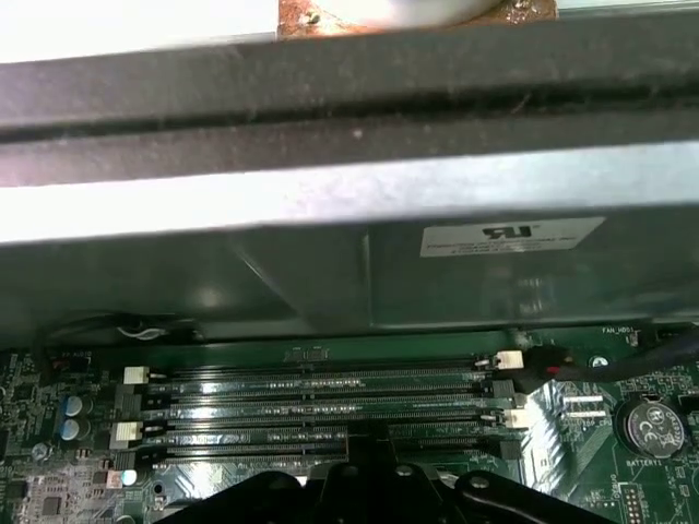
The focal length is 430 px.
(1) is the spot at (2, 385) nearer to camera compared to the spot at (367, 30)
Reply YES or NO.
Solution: YES
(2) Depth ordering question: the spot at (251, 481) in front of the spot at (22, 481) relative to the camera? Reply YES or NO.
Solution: YES
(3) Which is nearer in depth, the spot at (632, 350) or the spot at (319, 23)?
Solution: the spot at (632, 350)
